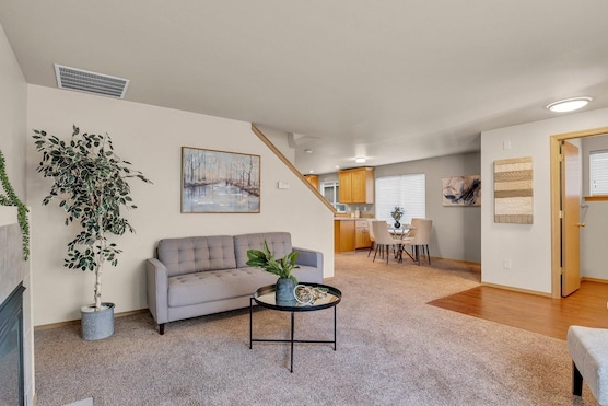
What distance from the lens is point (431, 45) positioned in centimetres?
229

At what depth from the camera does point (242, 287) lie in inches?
124

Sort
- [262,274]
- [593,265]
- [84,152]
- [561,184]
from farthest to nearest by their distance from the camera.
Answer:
[593,265]
[561,184]
[262,274]
[84,152]

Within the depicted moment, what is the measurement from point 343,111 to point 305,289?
2227 mm

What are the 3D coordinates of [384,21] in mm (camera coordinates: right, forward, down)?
(497, 1993, -1135)

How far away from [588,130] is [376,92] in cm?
271

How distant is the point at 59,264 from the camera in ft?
9.53

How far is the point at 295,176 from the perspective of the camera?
185 inches

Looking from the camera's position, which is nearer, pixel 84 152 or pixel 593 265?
pixel 84 152

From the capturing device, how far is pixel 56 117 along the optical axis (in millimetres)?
2914

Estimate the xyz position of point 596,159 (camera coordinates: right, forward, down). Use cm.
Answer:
(451, 508, -68)

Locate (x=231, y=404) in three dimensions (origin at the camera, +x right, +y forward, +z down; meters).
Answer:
(-0.42, 1.79, 1.15)

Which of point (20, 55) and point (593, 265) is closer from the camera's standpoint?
point (20, 55)

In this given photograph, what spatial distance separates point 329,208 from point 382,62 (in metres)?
2.80

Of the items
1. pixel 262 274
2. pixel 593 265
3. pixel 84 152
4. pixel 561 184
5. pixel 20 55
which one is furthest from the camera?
pixel 593 265

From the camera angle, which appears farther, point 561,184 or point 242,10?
point 561,184

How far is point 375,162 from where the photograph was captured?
7.79 m

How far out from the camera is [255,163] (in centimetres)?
423

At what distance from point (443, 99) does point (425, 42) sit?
128 centimetres

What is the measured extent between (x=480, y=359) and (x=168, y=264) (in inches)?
114

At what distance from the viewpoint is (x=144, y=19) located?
1917 millimetres

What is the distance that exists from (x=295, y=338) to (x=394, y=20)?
2480 millimetres

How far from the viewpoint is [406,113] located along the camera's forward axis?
3884 millimetres
